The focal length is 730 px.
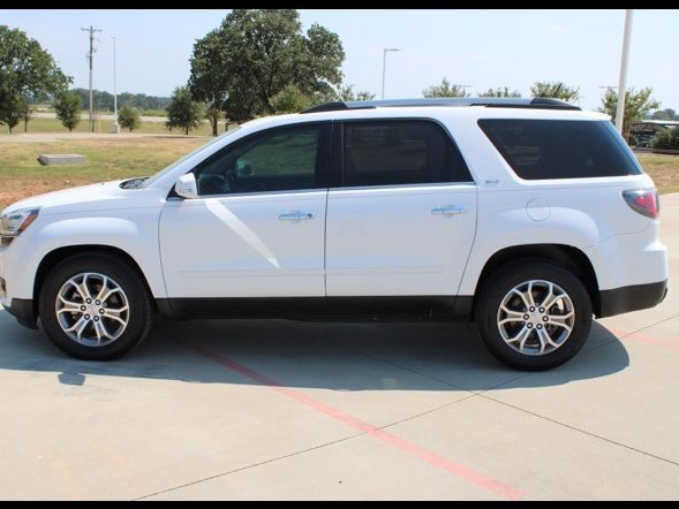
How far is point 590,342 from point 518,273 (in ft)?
4.12

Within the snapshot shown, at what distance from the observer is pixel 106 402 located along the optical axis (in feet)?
14.5

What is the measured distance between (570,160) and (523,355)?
54.1 inches

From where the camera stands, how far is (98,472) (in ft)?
11.6

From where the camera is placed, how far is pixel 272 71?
181ft

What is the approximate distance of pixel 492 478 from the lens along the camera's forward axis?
139 inches

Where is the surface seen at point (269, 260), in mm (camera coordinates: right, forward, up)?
(-482, 4971, -43)

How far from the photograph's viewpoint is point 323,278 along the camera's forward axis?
4971 mm

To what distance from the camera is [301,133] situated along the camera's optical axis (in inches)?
201

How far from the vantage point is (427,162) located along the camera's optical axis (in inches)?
197

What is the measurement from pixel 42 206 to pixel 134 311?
3.27 feet

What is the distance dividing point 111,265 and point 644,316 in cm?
459

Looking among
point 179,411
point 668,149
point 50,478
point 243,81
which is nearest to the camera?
point 50,478

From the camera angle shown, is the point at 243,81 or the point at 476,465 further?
the point at 243,81

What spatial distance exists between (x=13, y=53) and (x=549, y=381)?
60.3 meters

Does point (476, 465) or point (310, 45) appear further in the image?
point (310, 45)

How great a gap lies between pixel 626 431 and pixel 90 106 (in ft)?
198

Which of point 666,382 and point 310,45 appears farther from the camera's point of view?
point 310,45

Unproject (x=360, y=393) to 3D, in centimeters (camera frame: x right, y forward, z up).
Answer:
(13, 467, -89)

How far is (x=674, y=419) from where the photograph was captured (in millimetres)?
4276

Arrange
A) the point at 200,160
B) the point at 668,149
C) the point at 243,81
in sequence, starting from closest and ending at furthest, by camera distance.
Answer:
the point at 200,160, the point at 668,149, the point at 243,81

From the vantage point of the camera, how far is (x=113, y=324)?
5.13 m

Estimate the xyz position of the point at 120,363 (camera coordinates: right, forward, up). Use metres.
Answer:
(-1.56, 5.16, -0.78)
